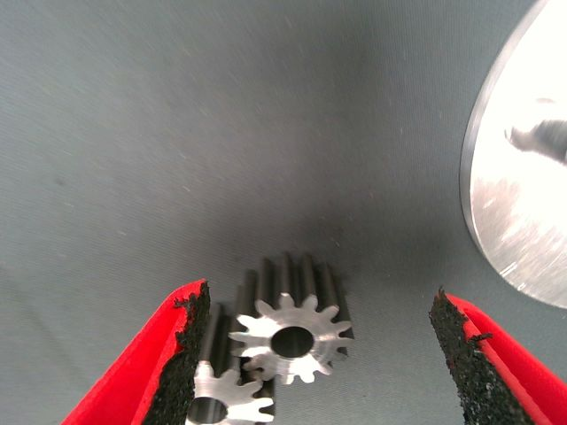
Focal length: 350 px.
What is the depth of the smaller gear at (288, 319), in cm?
12.7
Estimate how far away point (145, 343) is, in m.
0.072
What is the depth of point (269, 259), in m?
0.133
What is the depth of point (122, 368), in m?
0.066
